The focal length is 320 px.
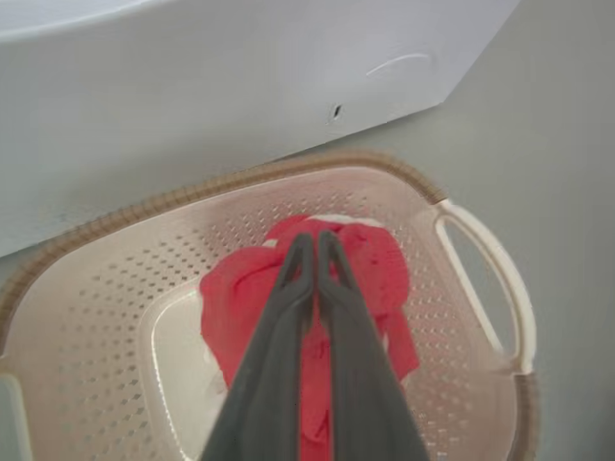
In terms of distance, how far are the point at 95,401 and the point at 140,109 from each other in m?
0.204

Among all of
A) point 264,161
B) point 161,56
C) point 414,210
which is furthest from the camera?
point 264,161

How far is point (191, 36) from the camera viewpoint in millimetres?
171

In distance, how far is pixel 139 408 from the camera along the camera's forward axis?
26.9 cm

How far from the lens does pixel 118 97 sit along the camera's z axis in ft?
0.636

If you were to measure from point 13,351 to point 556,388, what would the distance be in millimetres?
475

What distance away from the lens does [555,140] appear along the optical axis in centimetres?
40.0

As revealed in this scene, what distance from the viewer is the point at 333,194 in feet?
0.863

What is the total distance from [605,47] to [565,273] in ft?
1.254

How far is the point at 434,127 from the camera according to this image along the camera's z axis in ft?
1.308

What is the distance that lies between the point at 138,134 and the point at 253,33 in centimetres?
11.5

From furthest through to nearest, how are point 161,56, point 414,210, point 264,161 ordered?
point 264,161 → point 414,210 → point 161,56

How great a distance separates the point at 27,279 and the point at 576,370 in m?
0.502

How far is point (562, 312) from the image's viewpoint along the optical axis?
13.69 inches

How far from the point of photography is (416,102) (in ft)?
1.105

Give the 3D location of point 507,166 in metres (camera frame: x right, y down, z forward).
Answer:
(0.255, -0.082, 0.389)

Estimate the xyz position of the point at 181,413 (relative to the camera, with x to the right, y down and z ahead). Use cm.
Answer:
(-11.9, 17.3, 30.5)

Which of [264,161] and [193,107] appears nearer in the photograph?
[193,107]

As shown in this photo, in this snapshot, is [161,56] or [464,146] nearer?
[161,56]

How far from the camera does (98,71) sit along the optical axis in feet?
0.562

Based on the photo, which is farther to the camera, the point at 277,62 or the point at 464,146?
the point at 464,146

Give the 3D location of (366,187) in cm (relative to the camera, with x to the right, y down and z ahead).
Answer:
(4.7, -3.5, 25.6)

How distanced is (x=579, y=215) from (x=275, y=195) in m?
0.390
